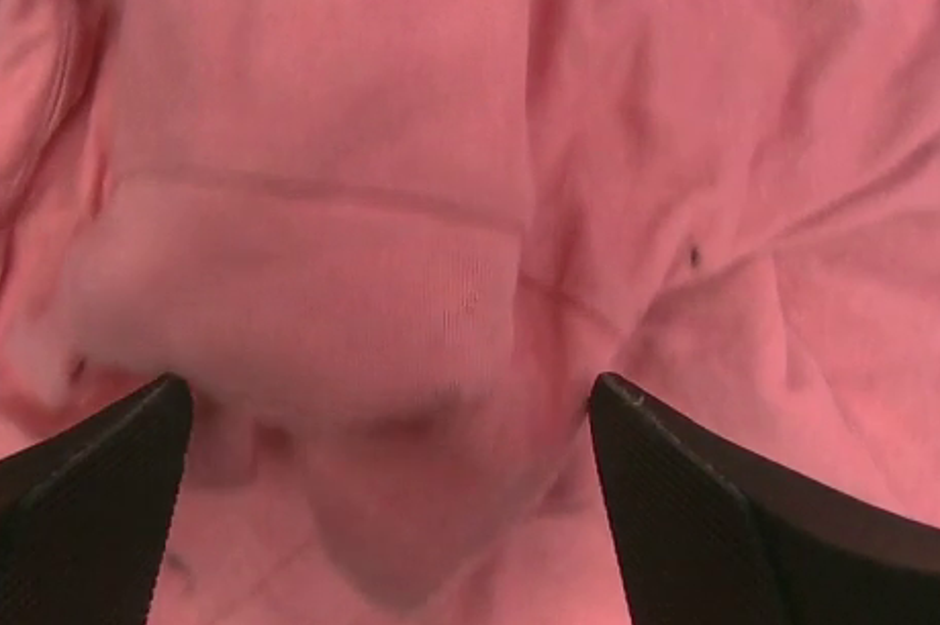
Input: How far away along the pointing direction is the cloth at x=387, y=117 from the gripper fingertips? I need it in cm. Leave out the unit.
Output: 2.1
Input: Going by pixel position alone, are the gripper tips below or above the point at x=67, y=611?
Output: above
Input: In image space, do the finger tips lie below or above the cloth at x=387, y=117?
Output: below
